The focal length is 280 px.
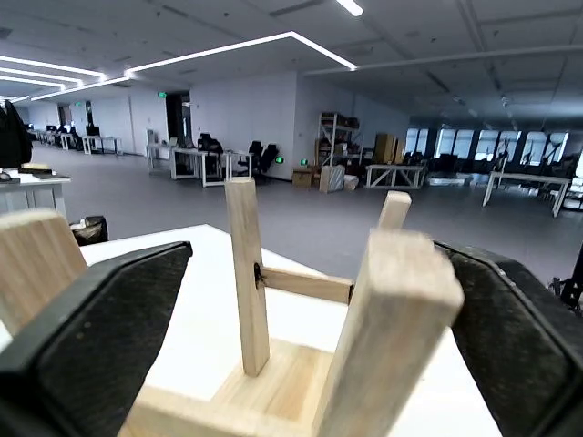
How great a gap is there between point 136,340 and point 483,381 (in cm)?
8.5

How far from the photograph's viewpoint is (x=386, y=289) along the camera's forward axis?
6.9 centimetres

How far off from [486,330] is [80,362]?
0.086 meters

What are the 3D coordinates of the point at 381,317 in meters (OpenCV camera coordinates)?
(0.021, 0.022, 0.072)

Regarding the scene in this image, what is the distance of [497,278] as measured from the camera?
0.064 metres

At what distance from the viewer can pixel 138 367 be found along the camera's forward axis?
6.9 centimetres

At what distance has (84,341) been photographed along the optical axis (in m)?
0.053

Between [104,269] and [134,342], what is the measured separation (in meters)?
0.019

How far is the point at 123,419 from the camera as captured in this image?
0.063 meters

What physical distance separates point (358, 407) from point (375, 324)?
3.6 cm

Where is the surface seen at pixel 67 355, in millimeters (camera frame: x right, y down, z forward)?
(-41, 22, 49)

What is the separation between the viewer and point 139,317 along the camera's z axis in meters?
0.071

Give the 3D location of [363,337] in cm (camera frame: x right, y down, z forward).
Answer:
(1.8, 2.9, 7.6)

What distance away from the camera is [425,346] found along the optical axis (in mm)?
73

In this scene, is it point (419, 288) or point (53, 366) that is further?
point (419, 288)

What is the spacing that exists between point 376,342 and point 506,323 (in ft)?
0.099

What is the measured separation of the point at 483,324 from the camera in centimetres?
6.6

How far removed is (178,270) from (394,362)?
0.071 metres

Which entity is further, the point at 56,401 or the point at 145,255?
the point at 145,255

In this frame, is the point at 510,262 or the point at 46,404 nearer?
the point at 46,404

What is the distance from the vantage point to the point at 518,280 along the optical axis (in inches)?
2.44
